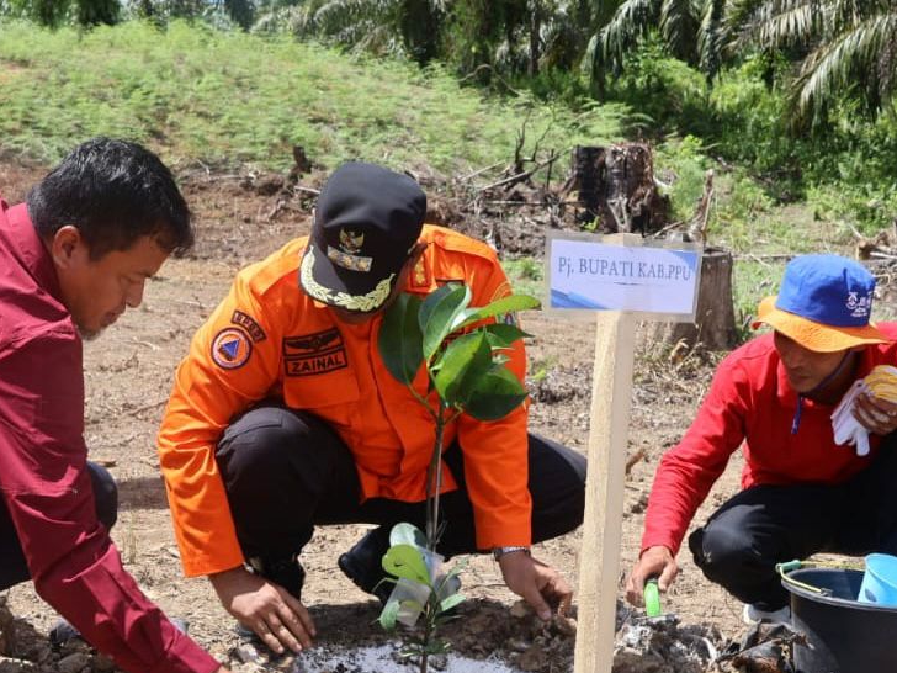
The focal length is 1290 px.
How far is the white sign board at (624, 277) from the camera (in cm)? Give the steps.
Edge pixels: (546, 268), (699, 280)
True span ~ 26.9 cm
Apparent span = sqrt((699 - 546)**2 + (280 - 268)**2) = 153 px
Distance = focal length * true span / apparent span = 1290 * 26.9 / 153 = 226.8 cm
